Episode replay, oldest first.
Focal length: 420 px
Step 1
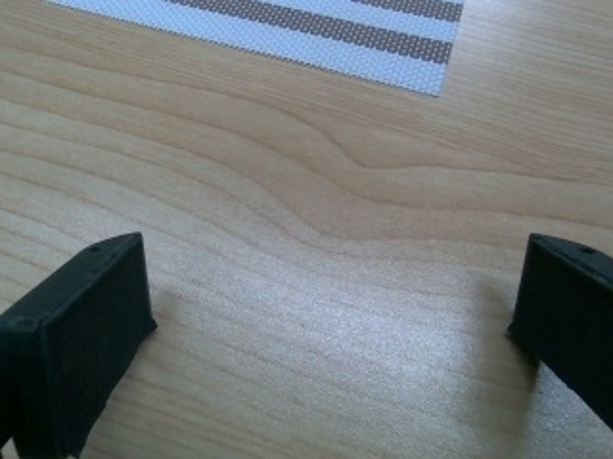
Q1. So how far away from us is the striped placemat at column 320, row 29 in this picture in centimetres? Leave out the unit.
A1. 14.6

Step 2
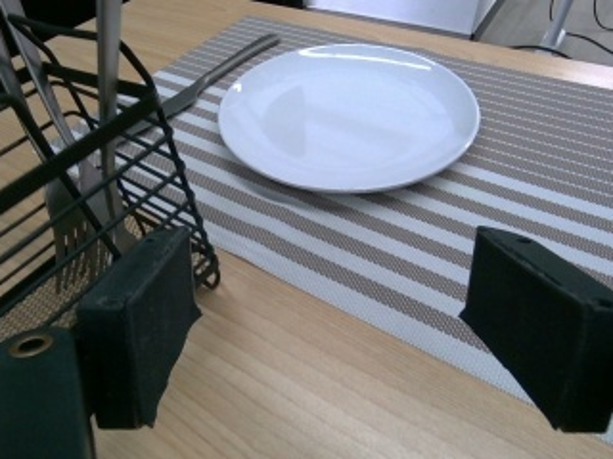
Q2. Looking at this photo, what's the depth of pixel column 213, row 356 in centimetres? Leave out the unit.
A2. 21.2

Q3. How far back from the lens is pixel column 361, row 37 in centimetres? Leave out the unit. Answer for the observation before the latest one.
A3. 14.4

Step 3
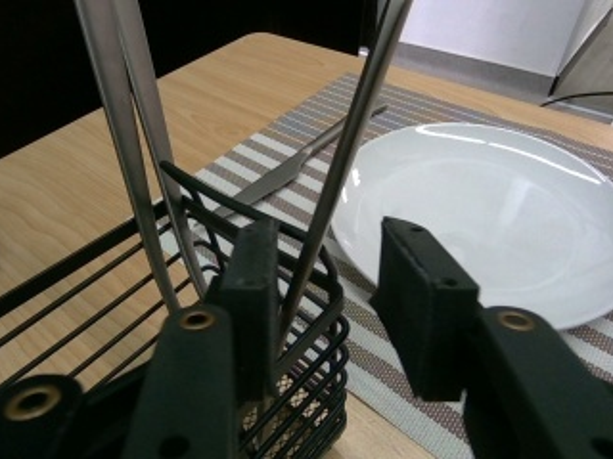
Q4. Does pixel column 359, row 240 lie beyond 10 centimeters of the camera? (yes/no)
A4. Yes.

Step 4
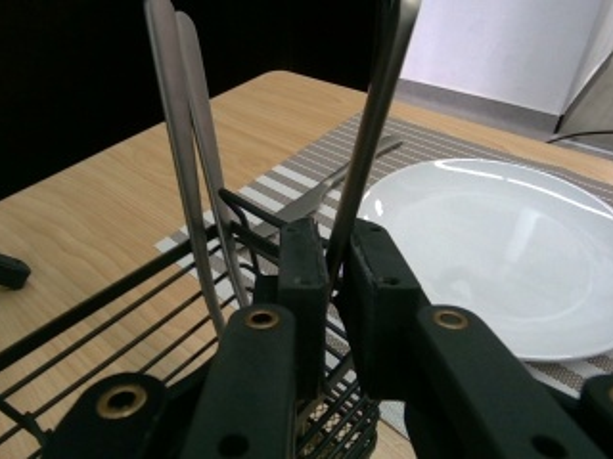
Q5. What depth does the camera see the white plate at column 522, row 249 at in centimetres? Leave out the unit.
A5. 30.8

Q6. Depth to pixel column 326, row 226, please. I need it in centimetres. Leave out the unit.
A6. 34.4

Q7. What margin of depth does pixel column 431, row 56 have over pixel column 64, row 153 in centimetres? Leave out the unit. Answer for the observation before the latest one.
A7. 139.6

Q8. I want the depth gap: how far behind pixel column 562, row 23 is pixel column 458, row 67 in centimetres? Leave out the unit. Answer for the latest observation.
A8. 30.4

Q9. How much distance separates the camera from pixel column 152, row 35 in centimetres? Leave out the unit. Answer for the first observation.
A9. 14.3

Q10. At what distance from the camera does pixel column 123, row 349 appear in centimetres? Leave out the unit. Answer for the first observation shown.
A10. 7.5

